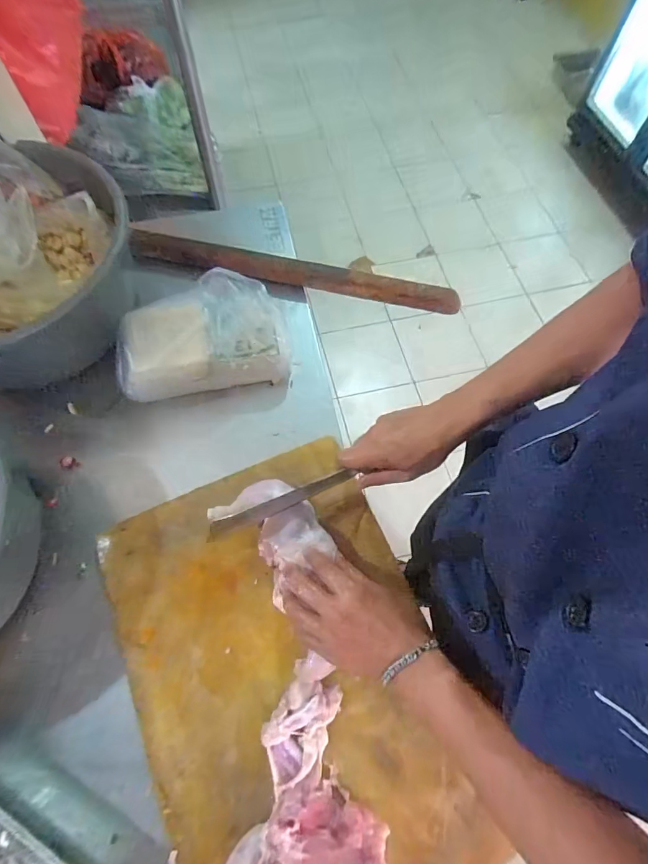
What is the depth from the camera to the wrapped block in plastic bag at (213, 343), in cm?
61.0
